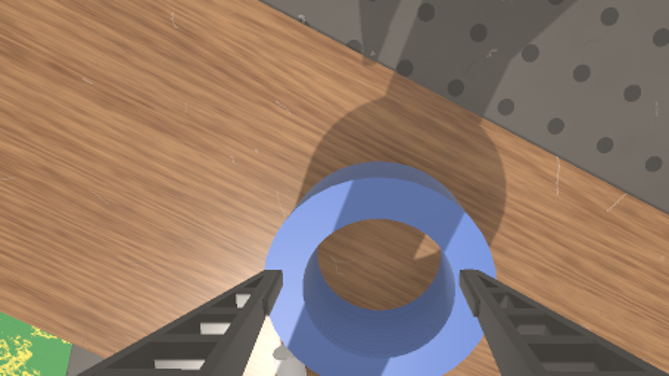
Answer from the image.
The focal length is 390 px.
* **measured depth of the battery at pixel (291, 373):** 24.5 centimetres
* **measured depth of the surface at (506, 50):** 20.8 centimetres
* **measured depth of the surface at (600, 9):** 19.8 centimetres
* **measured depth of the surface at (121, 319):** 27.0 centimetres
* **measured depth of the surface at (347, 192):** 18.4 centimetres
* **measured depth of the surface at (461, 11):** 20.6 centimetres
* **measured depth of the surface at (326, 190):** 18.5 centimetres
